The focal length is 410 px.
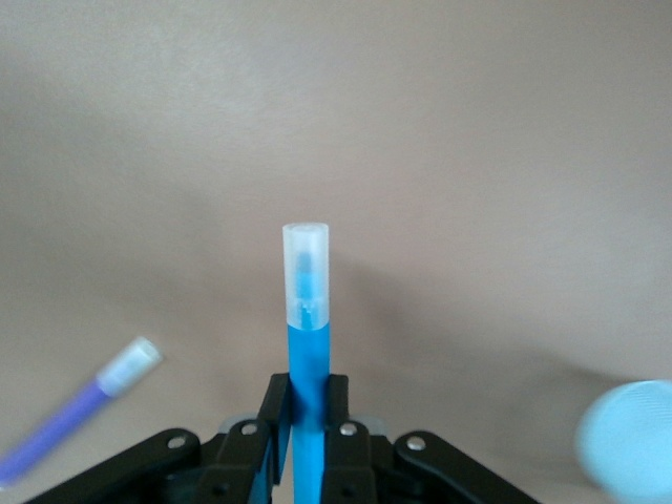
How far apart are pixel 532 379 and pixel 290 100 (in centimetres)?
22.7

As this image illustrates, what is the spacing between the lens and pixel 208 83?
0.756 feet

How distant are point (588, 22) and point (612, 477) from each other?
0.278m

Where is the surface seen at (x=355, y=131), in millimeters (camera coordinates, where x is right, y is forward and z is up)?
(10, 235, 71)

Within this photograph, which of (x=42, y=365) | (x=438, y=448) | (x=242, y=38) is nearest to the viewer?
(x=438, y=448)

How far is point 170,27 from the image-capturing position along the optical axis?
0.226 m

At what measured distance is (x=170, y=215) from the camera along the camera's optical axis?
0.786ft

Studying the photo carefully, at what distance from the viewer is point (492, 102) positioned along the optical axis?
0.234 meters

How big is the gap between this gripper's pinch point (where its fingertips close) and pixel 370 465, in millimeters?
65

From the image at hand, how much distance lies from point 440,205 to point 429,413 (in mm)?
132

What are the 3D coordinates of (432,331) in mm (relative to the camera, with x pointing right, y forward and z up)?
(58, 251, -48)

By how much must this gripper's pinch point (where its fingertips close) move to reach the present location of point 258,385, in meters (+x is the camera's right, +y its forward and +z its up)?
(-0.039, 0.090, -0.023)

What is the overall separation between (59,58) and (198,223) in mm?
120

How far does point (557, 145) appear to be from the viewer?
0.238m

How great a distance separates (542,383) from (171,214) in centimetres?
25.2

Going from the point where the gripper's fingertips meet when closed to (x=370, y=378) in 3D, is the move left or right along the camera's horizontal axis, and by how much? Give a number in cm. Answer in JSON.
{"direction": "right", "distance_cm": 3.1}

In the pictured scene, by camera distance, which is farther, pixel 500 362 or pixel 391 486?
pixel 500 362

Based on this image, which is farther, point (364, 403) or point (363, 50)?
point (364, 403)

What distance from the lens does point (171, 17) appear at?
0.740 feet

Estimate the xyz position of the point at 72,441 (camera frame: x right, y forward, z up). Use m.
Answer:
(-0.169, 0.255, -0.119)

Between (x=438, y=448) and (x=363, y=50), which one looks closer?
(x=438, y=448)

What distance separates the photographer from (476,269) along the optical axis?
0.247 meters

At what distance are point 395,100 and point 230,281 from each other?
14.4 centimetres

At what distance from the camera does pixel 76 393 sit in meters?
0.251

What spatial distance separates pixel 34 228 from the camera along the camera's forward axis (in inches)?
9.40

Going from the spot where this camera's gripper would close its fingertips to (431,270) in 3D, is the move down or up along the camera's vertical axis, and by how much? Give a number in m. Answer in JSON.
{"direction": "up", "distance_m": 0.050}

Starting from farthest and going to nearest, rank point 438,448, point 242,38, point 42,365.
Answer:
point 42,365
point 242,38
point 438,448
